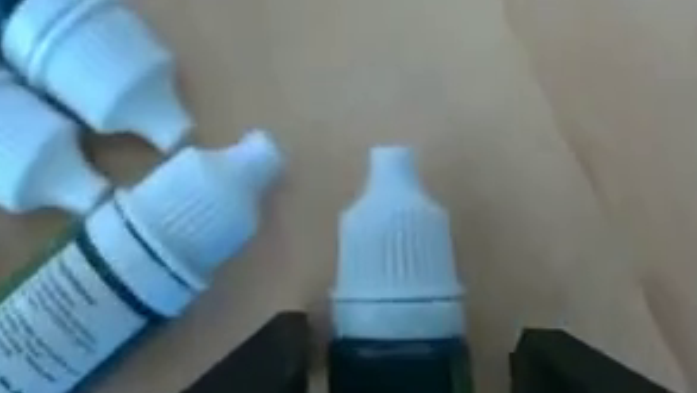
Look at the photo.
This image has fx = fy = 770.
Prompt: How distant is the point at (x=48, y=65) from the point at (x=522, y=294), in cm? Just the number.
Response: 7.3

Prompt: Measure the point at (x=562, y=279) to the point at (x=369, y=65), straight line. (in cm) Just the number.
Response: 4.3

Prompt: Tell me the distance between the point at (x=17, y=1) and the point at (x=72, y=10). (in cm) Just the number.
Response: 0.7

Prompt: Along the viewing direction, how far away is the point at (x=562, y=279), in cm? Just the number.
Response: 11.3

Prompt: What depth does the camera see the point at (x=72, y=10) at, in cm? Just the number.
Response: 10.0

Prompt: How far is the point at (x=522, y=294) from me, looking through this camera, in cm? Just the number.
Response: 11.3

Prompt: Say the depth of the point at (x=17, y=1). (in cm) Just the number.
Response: 10.0

